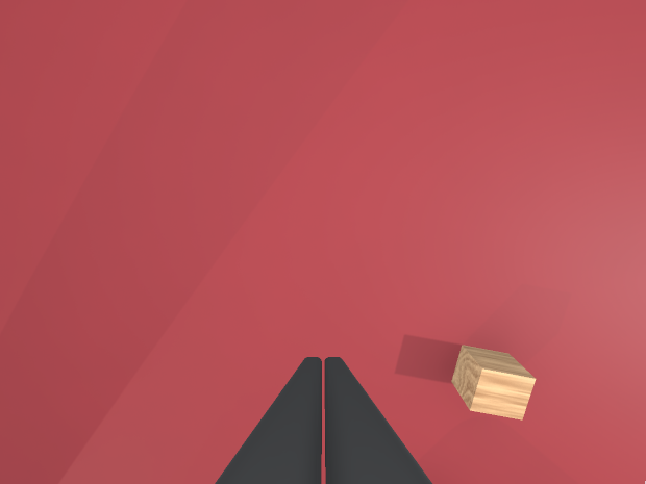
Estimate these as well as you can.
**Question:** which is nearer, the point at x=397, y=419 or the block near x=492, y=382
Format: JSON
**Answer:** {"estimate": "block near x=492, y=382"}

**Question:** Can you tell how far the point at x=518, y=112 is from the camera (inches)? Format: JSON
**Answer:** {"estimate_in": 8.4}

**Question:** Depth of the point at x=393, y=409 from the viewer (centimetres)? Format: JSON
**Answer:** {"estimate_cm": 24.9}

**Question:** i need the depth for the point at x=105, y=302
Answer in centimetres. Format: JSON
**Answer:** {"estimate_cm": 23.4}

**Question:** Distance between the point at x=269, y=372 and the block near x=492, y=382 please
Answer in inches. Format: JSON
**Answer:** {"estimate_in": 5.6}

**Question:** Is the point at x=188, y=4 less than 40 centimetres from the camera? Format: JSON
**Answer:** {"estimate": true}

